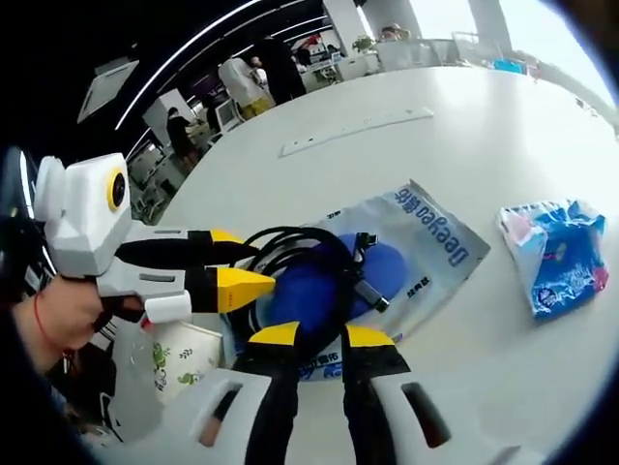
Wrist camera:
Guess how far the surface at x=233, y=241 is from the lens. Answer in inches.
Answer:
6.6 inches
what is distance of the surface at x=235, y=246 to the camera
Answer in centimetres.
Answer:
16.6 centimetres
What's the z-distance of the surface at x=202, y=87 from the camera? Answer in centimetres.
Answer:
231.0 centimetres
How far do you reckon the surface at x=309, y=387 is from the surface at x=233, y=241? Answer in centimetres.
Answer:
13.3 centimetres
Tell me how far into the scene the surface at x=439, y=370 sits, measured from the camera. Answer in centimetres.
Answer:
9.1 centimetres
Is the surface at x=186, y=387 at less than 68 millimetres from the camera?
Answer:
no
